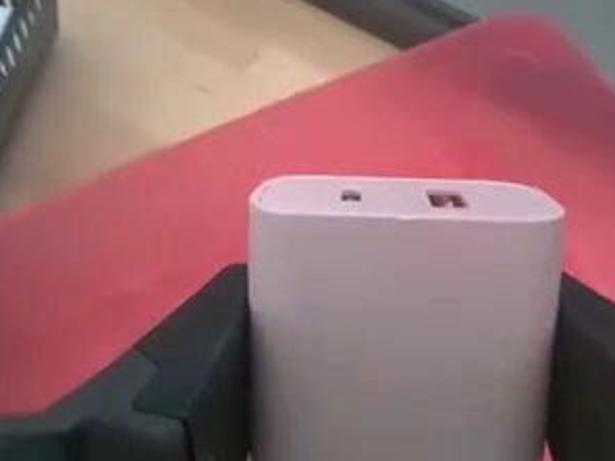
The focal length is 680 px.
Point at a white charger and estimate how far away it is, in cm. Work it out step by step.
Pixel: (404, 266)
Endpoints: (254, 365), (546, 374)
Apparent span = √((546 − 254)² + (374 − 365)²) = 292 px
Real span ≈ 3.8 cm
Depth = focal length × real span / apparent span = 680 × 3.8 / 292 = 8.8 cm
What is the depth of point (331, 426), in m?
0.09
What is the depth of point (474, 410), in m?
0.09
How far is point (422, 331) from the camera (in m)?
0.09
